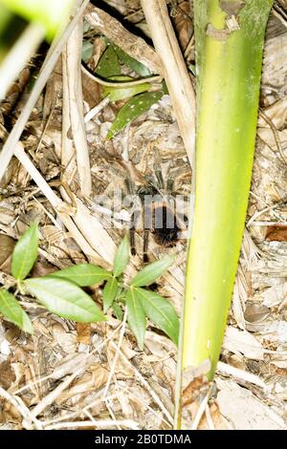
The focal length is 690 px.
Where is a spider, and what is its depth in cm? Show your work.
Position in the image: (154, 212)
Edges: (147, 262), (154, 170)
Size in the image = sqrt((154 - 147)^2 + (262 - 170)^2) = 92 px
Physical size: about 12.0 cm
Depth = focal length * physical size / size in the image = 690 * 12.0 / 92 = 90.0 cm
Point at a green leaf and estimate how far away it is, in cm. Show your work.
Position in the image: (64, 299)
Edges: (26, 280), (104, 319)
Size in the image = sqrt((104 - 26)^2 + (319 - 280)^2) = 87 px
Physical size: about 8.8 cm
Depth = focal length * physical size / size in the image = 690 * 8.8 / 87 = 69.8 cm
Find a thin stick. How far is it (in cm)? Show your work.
Position in the image: (77, 107)
Edges: (77, 21), (83, 195)
Size in the image = sqrt((83 - 77)^2 + (195 - 21)^2) = 174 px
Physical size: about 21.8 cm
Depth = focal length * physical size / size in the image = 690 * 21.8 / 174 = 86.4 cm
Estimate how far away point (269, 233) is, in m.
0.902
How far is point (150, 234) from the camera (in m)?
0.885
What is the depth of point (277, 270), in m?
0.881
